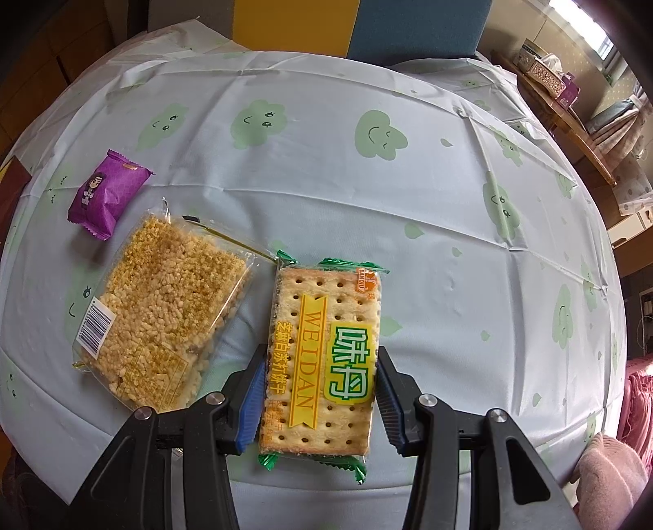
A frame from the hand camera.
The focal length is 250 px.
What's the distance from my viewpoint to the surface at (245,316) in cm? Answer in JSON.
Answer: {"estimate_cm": 12.3}
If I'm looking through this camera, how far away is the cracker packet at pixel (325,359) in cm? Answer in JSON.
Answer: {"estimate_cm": 10.2}
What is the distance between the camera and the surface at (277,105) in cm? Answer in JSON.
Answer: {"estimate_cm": 17.3}
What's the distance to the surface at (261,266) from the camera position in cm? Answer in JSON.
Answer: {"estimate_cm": 13.2}
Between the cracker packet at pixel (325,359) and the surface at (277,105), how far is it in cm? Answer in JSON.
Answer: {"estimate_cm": 20.2}
